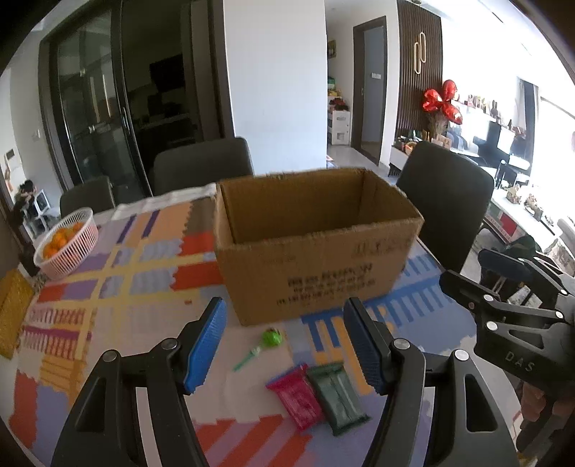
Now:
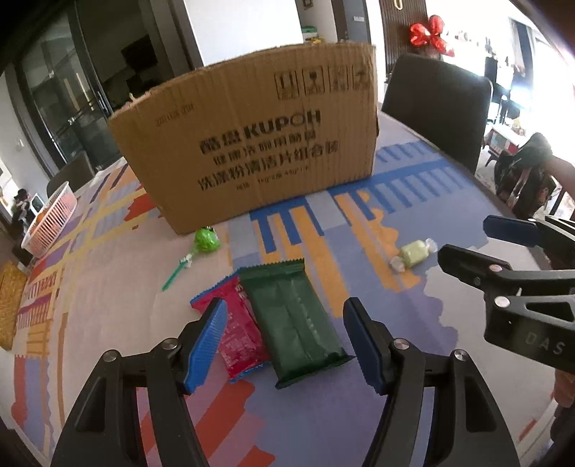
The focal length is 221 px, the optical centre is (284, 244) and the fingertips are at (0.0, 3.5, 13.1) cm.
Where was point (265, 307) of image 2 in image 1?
[325, 391]
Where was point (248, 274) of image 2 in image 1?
[311, 371]
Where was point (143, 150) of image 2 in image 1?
[242, 273]
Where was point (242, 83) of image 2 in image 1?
[333, 248]
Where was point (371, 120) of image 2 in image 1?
[402, 265]
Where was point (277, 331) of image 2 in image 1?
[333, 405]
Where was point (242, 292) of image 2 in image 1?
[307, 381]
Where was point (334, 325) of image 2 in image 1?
[361, 401]
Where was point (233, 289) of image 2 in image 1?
[300, 379]
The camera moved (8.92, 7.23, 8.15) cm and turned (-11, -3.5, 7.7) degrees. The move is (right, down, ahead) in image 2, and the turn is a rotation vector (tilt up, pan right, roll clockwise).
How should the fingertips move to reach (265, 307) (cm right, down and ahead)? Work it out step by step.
Match in image 1: (325, 391)
Lens distortion: too large to triangulate
Depth by eye: about 14.2 cm
Right of the camera: about -1.3 cm
Down from the camera: about 4.2 cm
From the fingertips = (right, down, depth) - fingertips = (-1.3, 4.2, 14.2) - (0.0, 3.5, 13.1) = (-1.3, 0.7, 1.1) cm
If I closed now, would that point be between the fingertips? maybe
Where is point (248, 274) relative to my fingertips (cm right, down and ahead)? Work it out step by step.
Match in image 1: (311, 371)
Lens distortion: too large to triangulate
Depth by eye: about 16.0 cm
Right of the camera: about -2.7 cm
Down from the camera: about 2.3 cm
From the fingertips = (right, down, depth) - fingertips = (-2.7, 2.3, 16.0) - (0.0, 3.5, 13.1) = (-2.7, -1.2, 2.9) cm
If I closed now, would that point be between the fingertips? no
